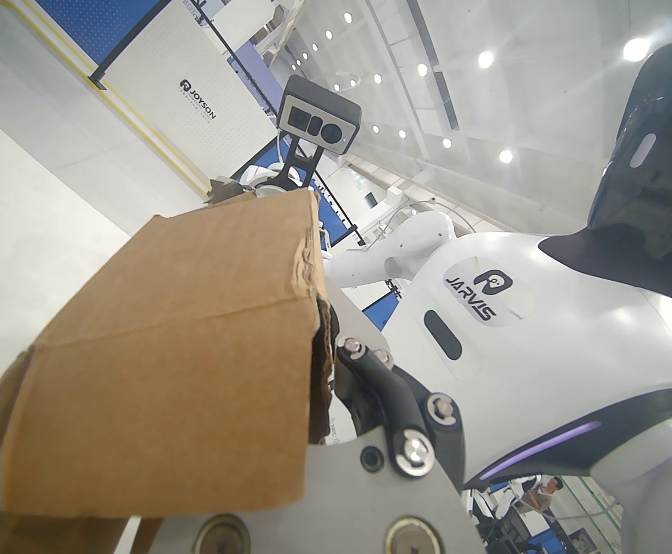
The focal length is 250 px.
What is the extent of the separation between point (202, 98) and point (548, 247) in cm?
296.0

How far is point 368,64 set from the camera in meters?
5.23

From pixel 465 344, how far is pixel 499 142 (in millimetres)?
5629

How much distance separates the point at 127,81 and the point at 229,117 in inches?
36.92

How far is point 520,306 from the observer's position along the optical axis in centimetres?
23.0

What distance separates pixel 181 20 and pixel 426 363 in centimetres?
309.3

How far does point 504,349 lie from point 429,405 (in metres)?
0.21

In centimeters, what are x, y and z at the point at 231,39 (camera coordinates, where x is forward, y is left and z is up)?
(404.1, 153.6, 416.6)

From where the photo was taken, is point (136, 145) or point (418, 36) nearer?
point (136, 145)

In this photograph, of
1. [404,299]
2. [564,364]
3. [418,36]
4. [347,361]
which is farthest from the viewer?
[418,36]

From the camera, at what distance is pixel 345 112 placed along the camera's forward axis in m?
0.20

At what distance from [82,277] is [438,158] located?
21.864 feet

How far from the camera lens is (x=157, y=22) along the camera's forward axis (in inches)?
74.67

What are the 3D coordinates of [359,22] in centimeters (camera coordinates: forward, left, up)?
(464.2, -76.4, 511.6)

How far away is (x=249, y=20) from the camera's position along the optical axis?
399.9 cm

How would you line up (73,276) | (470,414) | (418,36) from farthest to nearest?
1. (418,36)
2. (73,276)
3. (470,414)

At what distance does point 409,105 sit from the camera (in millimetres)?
5211

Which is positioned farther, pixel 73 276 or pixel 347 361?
pixel 73 276

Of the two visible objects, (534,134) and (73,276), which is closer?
(73,276)

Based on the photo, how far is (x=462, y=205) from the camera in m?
5.83

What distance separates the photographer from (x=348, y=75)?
5.86m

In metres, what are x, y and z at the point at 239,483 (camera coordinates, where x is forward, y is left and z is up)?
(0.047, 0.016, -0.039)

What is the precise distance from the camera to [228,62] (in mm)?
2163
